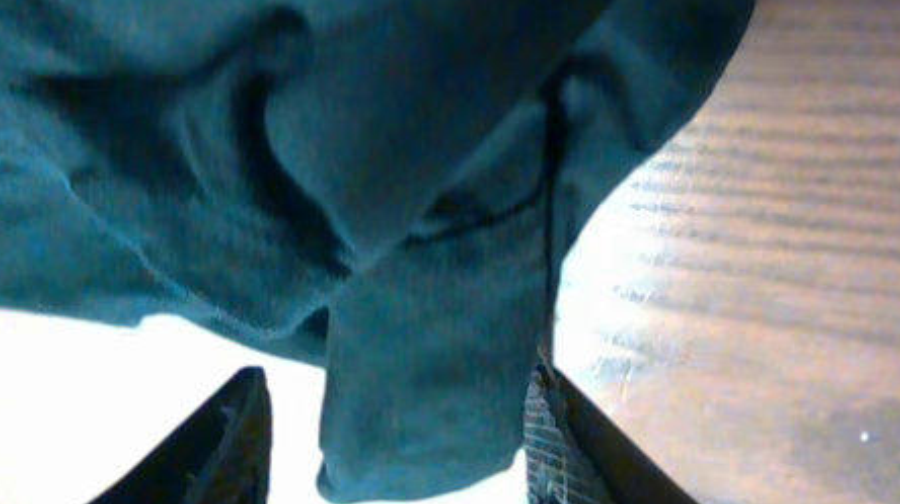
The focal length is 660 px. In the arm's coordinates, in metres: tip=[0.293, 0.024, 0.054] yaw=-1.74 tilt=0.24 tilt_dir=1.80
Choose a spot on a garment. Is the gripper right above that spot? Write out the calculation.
Garment: pixel (47, 77)
Spot straight below the gripper: (447, 244)
Offset right in the picture: about -0.080 m
Offset up in the picture: about 0.030 m
Picture right, in the arm's axes = (cos(yaw), sin(yaw)) = (cos(-1.74), sin(-1.74)) = (-0.168, -0.986)
Picture up, in the arm's axes = (-sin(yaw), cos(yaw)) = (0.986, -0.168)
Move = offset right * picture right + offset up * picture up = -0.080 * (-0.168, -0.986) + 0.030 * (0.986, -0.168) = (0.043, 0.074) m
Goal = tip + move = (0.293, 0.024) + (0.043, 0.074) = (0.336, 0.098) m
Length of the move = sqrt(0.043^2 + 0.074^2) = 0.086 m
Lined up (within 0.02 m)? 0.086 >= 0.02, so no
